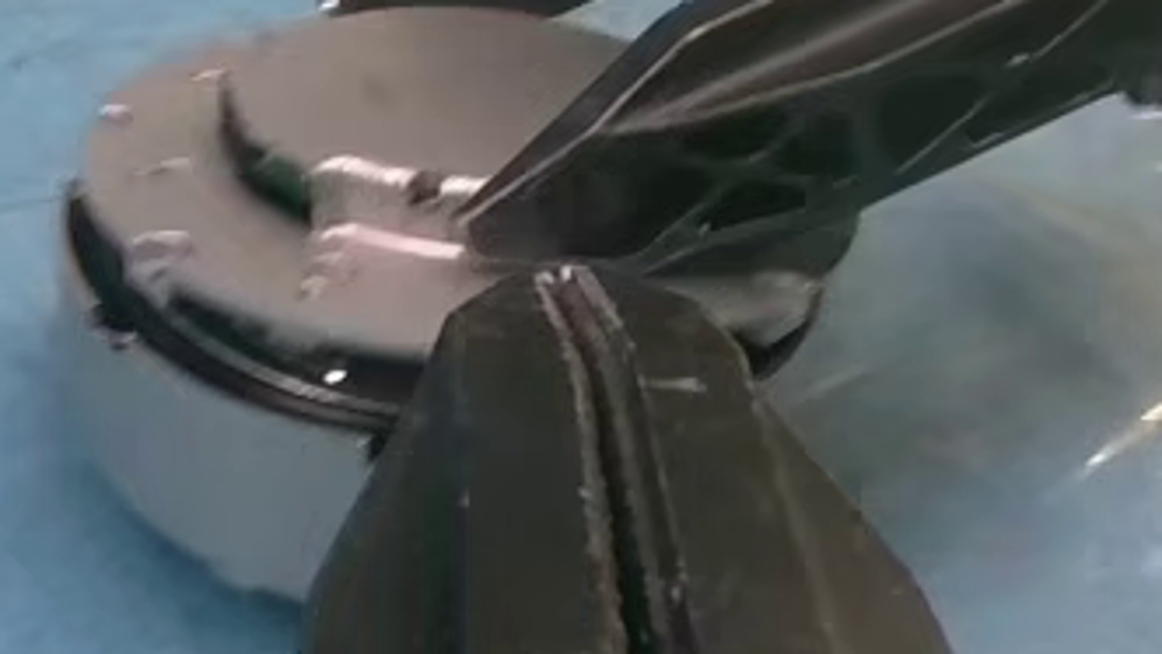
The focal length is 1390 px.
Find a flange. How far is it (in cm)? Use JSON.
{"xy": [267, 264], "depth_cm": 14.3}
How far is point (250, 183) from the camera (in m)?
0.156
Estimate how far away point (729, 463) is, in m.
0.073
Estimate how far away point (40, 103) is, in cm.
25.3
